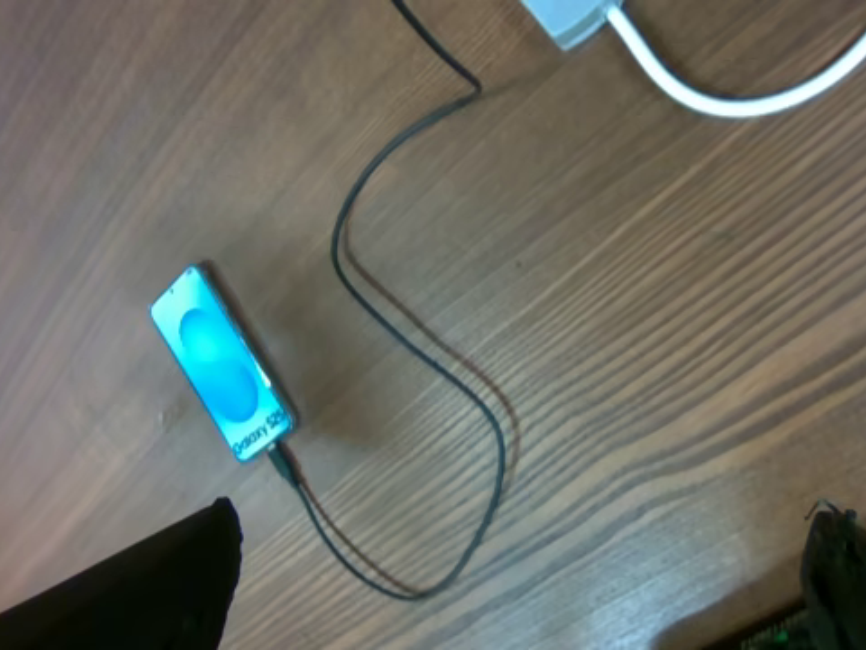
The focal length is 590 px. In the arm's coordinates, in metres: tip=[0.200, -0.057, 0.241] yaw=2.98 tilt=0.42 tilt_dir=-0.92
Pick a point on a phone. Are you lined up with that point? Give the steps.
Phone: pixel (242, 396)
Going straight down, the gripper lands at: (661, 324)
Offset right in the picture ≈ -0.303 m
Offset up in the picture ≈ -0.071 m
Picture right, in the arm's axes = (cos(yaw), sin(yaw)) = (cos(2.98), sin(2.98)) = (-0.987, 0.161)
Picture up, in the arm's axes = (-sin(yaw), cos(yaw)) = (-0.161, -0.987)
Move = offset right × picture right + offset up × picture up = -0.303 × (-0.987, 0.161) + (-0.071) × (-0.161, -0.987) = (0.310, 0.021) m
Target = tip + move = (0.200, -0.057) + (0.310, 0.021) = (0.510, -0.036) m
Length of the move = √(0.310² + 0.021²) = 0.311 m
Lined up (within 0.02 m)? 0.311 ≥ 0.02, so no
